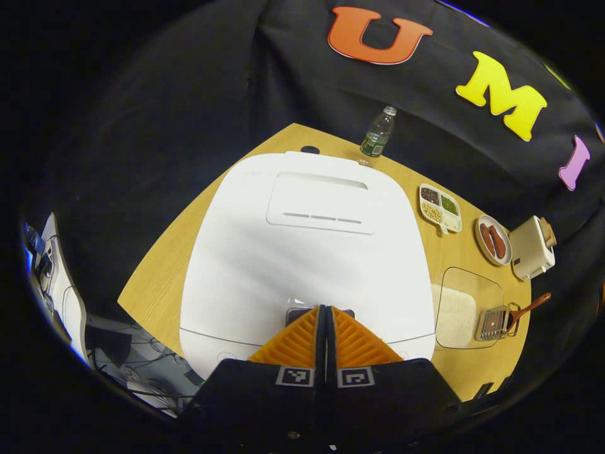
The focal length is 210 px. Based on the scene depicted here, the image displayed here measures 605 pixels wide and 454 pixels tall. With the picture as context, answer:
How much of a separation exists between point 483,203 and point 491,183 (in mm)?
118

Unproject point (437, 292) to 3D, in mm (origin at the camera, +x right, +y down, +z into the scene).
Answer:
(244, 139, 292)

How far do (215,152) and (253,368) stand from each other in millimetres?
789

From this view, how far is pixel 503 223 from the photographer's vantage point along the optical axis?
56.2 centimetres

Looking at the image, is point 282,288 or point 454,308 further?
point 454,308

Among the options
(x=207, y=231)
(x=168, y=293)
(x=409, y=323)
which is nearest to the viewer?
(x=409, y=323)

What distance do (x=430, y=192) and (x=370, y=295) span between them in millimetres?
489

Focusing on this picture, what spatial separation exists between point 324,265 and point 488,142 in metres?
0.722

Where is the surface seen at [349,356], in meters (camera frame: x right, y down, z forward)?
(0.021, 0.075, 0.080)

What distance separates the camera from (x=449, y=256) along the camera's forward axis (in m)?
0.372

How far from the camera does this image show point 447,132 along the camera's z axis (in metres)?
0.450

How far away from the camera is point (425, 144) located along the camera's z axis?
0.521 m

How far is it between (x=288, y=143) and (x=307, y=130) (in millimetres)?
117

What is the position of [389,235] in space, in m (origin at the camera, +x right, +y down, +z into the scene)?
(0.085, 0.009, 0.183)

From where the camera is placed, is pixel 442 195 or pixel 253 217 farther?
pixel 442 195

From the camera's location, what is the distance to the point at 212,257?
0.503 feet

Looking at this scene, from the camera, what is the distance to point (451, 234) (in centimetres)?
41.3

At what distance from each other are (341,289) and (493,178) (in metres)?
0.775

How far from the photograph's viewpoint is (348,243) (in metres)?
0.176

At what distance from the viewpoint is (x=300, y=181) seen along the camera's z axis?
0.719ft

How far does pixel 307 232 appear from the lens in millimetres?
179

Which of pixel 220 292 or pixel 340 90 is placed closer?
pixel 220 292

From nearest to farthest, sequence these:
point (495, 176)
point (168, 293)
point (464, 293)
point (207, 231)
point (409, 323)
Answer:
1. point (409, 323)
2. point (207, 231)
3. point (168, 293)
4. point (464, 293)
5. point (495, 176)
